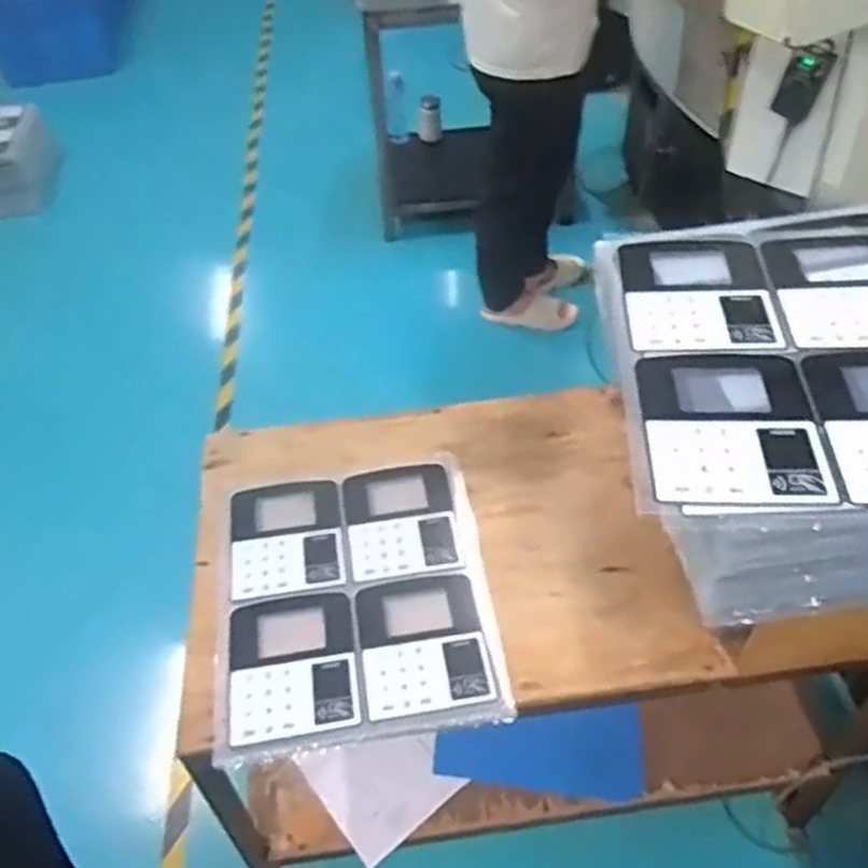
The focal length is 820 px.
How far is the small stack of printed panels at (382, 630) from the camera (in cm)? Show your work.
Opposite edges: (215, 706), (505, 658)
True span ≈ 37.3 cm
Apparent span = √((505 - 215)² + (706 - 658)²) = 294 px
Distance from the camera = focal length × true span / apparent span = 820 × 37.3 / 294 = 104.0 cm
